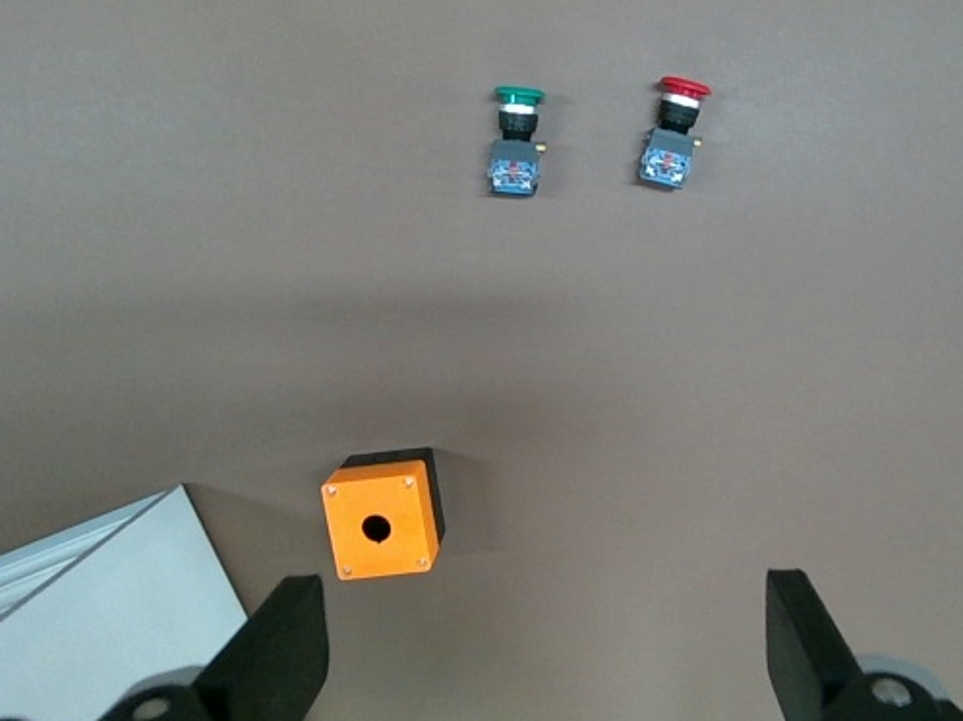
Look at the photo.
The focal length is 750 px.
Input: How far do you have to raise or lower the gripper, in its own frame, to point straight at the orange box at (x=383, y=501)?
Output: down: 13.0 centimeters
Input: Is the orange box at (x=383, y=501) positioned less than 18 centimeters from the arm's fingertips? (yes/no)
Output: no
